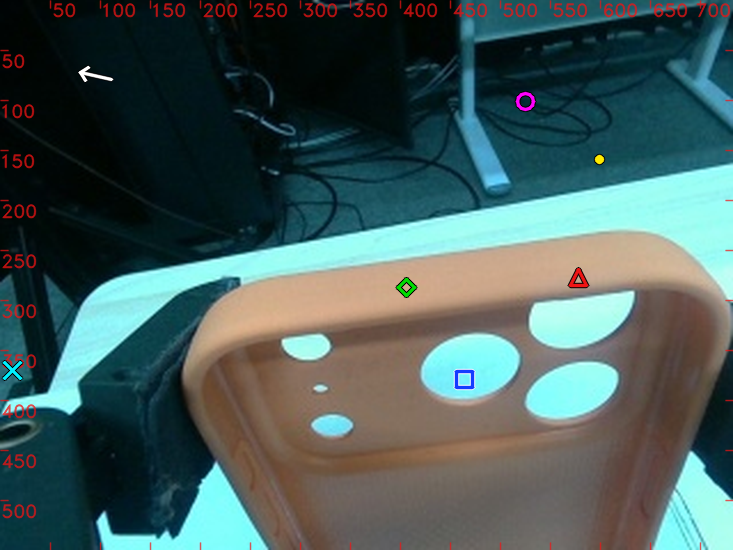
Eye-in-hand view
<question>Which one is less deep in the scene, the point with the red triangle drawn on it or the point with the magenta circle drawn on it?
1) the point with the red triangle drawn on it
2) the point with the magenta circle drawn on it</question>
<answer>1</answer>
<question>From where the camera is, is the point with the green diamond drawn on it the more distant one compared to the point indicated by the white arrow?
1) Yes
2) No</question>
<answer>2</answer>
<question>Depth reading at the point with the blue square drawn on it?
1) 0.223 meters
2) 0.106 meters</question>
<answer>1</answer>
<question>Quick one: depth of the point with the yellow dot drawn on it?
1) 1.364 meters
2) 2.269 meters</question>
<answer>1</answer>
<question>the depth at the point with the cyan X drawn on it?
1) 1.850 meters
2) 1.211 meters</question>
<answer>2</answer>
